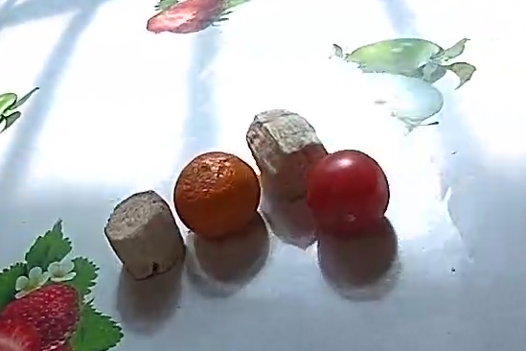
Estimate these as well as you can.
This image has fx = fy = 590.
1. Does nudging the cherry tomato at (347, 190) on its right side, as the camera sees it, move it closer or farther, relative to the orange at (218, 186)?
closer
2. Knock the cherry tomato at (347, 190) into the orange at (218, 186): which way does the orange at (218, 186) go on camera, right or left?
left
